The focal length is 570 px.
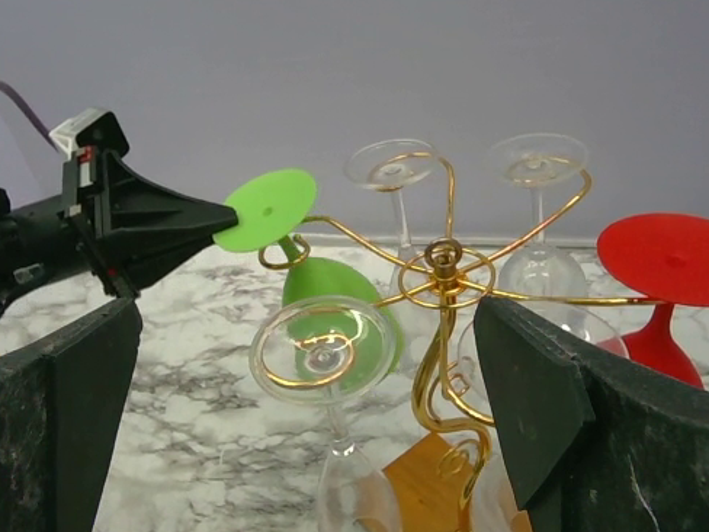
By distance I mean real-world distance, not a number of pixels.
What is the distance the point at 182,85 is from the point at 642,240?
747 millimetres

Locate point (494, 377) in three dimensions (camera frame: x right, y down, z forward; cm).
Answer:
(3.3, 2.6, 13.6)

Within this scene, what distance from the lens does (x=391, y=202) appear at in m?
0.910

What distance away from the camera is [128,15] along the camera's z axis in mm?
807

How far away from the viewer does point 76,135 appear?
0.408 meters

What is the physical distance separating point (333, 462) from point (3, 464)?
0.854 feet

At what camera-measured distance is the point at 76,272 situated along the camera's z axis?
0.378 m

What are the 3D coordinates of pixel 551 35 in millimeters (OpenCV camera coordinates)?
(242, -283, 695)

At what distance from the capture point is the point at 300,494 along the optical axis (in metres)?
0.600

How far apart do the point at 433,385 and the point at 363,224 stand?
0.592 metres

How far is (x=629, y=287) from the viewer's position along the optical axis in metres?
0.275

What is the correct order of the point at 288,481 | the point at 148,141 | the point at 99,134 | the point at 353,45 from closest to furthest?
1. the point at 99,134
2. the point at 288,481
3. the point at 353,45
4. the point at 148,141

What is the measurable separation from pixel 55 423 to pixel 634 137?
2.627ft

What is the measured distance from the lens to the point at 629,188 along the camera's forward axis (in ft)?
2.630

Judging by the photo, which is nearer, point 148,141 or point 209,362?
point 209,362

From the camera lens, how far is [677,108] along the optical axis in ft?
2.354

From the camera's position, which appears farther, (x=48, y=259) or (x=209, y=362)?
(x=209, y=362)

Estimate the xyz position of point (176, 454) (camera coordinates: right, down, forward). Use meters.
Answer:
(-0.206, 0.217, 0.662)

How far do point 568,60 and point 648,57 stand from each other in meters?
0.090

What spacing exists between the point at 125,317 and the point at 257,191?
25.4cm

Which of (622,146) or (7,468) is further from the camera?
(622,146)

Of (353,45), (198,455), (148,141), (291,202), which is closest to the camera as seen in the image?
(291,202)

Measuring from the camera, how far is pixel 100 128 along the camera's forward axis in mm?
432
